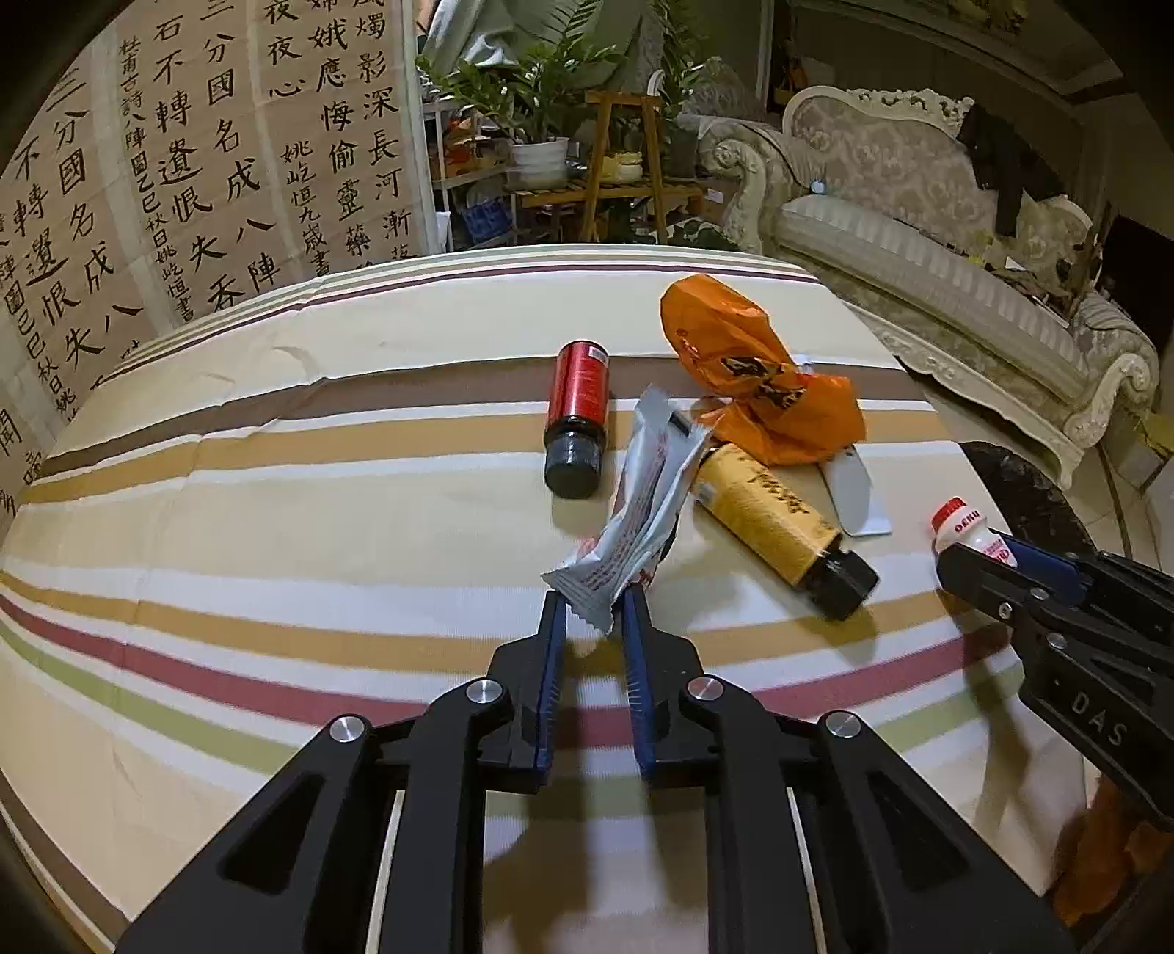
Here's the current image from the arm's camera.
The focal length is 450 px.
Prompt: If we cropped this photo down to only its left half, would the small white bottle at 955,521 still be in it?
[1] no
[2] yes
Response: 1

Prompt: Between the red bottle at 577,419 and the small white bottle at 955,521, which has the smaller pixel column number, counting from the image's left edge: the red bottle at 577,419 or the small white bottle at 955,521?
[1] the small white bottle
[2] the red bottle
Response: 2

